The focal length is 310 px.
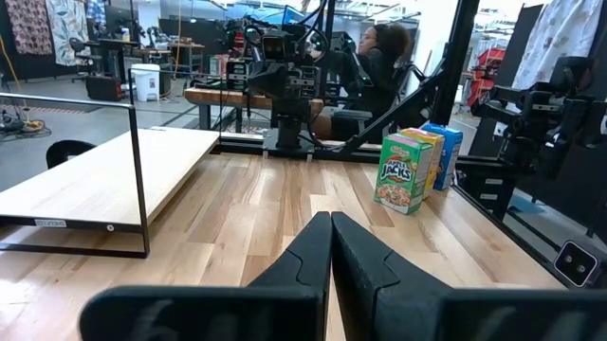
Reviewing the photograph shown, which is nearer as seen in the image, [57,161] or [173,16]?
[57,161]

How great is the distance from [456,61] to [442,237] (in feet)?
1.427

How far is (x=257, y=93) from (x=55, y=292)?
1.304ft

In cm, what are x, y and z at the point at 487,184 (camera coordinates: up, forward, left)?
(-3.0, 79.8, -47.8)

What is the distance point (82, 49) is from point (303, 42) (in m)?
5.545

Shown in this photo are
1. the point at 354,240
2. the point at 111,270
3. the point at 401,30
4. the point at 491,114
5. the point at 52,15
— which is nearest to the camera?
the point at 354,240

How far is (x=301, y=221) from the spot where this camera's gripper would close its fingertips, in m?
0.381

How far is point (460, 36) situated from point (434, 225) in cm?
44.3

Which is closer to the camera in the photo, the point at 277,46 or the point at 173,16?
the point at 277,46

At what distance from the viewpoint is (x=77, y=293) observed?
0.310 metres

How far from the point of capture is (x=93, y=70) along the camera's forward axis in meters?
4.819

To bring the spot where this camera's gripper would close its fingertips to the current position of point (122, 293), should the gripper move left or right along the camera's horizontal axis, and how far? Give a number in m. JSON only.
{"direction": "left", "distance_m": 0.031}

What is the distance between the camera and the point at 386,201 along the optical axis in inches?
21.82

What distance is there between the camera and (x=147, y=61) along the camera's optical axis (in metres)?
4.829

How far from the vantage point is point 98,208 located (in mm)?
376

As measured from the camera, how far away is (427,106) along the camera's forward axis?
765 mm

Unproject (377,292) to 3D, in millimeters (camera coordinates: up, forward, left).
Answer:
(-23, 59, -14)

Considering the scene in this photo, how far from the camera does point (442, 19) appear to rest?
4609 millimetres

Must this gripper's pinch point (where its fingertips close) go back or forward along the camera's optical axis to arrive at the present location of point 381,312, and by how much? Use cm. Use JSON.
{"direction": "back", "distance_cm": 5.2}

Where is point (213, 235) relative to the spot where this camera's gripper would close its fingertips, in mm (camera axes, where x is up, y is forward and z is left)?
(-68, 319, 138)

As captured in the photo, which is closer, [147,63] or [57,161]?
[57,161]

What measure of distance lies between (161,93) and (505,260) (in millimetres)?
5306

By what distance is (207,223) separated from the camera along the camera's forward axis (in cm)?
45.5

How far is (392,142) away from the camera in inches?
20.73

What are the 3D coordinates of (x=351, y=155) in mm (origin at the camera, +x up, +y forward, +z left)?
(43, 775, -116)

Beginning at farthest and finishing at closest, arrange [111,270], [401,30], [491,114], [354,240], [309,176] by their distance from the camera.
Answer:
[401,30] → [491,114] → [309,176] → [111,270] → [354,240]

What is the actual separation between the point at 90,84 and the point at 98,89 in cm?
12.3
